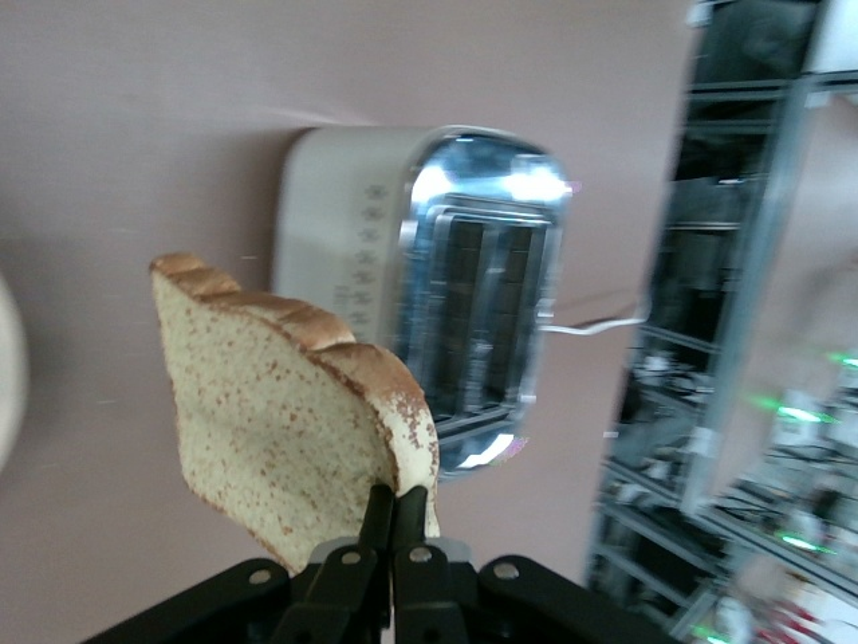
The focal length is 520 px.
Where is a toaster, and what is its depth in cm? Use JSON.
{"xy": [471, 294], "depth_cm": 34.5}
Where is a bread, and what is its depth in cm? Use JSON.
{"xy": [282, 417], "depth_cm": 17.2}
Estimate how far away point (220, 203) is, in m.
0.393
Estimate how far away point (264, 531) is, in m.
0.193
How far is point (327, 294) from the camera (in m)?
0.365
